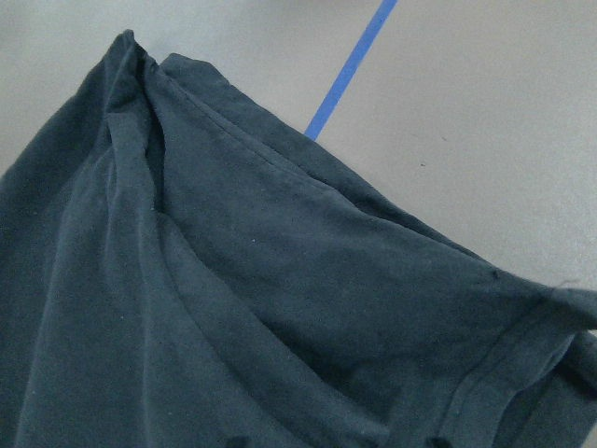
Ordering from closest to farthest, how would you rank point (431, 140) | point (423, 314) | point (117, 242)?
point (423, 314) < point (117, 242) < point (431, 140)

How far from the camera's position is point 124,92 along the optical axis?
277 mm

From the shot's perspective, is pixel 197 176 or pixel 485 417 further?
pixel 197 176

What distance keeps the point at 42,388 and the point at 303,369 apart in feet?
0.435

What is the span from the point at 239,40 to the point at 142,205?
166 millimetres

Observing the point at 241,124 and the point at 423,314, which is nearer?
the point at 423,314

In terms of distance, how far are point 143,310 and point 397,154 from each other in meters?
0.169

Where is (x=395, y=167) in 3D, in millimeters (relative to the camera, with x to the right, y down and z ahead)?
(57, -33, 260)

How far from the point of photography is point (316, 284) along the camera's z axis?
0.204 m

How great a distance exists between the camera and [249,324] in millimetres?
197

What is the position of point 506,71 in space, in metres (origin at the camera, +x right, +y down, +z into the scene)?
(0.127, -0.093, 0.265)

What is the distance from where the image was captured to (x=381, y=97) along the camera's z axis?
0.918 feet

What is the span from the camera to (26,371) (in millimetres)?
251

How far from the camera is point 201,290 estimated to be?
20.7 cm

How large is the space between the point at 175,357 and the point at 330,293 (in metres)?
0.077

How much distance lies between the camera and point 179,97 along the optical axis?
0.947ft

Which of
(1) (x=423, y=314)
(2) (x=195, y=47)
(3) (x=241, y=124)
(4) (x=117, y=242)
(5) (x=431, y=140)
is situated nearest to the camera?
(1) (x=423, y=314)

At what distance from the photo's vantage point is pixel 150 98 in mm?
285

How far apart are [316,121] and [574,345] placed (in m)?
0.190

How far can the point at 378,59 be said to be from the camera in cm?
29.1

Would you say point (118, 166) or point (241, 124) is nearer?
point (118, 166)

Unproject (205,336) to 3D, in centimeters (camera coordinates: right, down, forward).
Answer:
(-4.3, 5.2, 19.9)

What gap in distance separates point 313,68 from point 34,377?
9.83 inches
